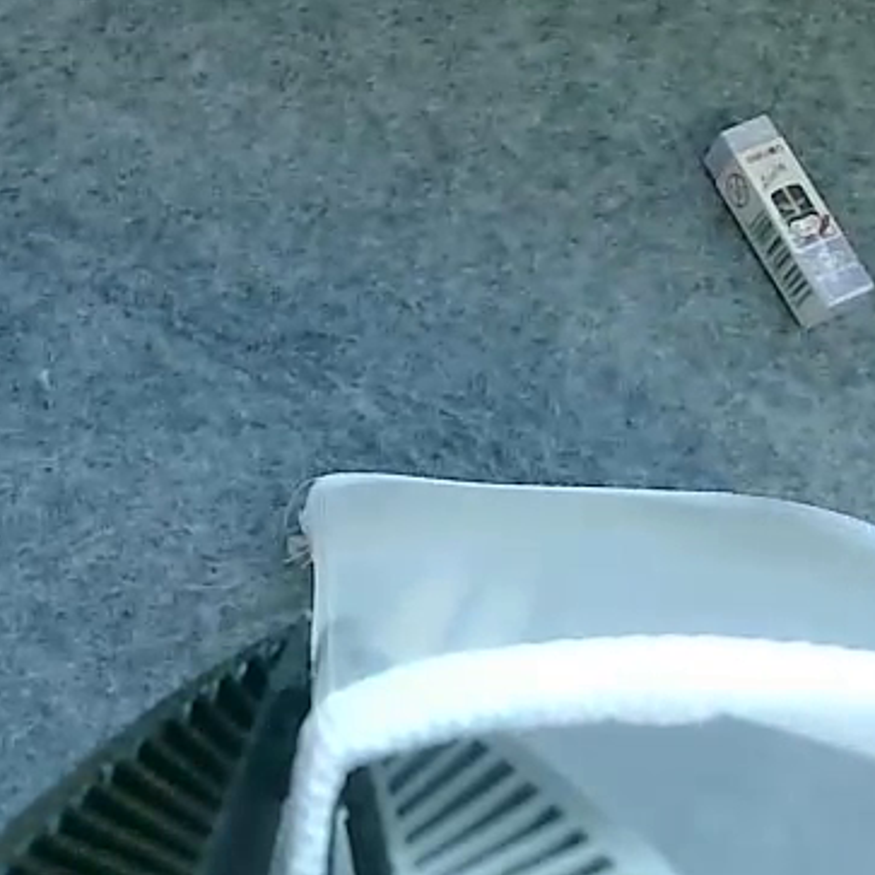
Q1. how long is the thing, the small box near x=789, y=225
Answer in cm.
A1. 5.9

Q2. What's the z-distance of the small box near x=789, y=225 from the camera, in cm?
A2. 29.5

